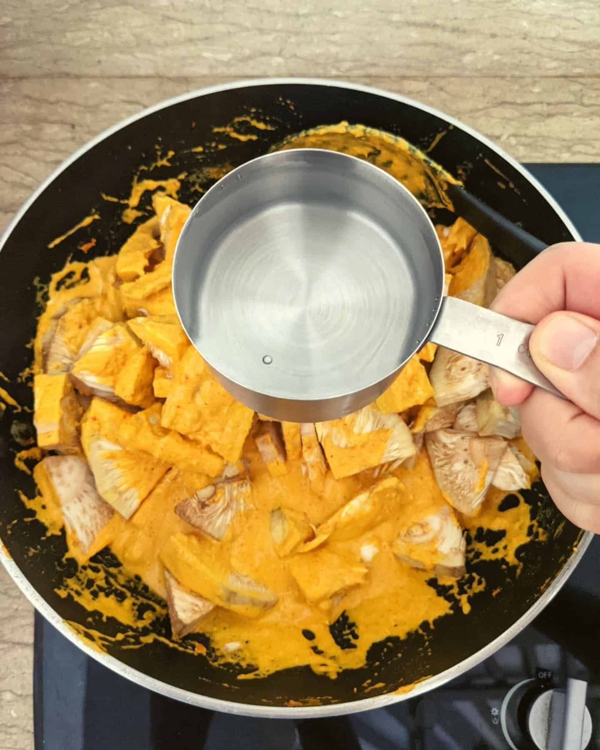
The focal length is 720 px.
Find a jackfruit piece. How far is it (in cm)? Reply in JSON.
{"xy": [213, 575], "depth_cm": 27.2}
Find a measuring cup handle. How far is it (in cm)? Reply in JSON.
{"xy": [489, 339], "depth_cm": 20.5}
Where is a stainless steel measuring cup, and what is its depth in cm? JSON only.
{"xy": [322, 286], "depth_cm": 25.4}
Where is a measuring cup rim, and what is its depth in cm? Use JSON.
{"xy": [290, 157], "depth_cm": 24.8}
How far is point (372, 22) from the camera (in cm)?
35.0
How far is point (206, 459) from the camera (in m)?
0.28
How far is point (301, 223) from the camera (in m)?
0.27
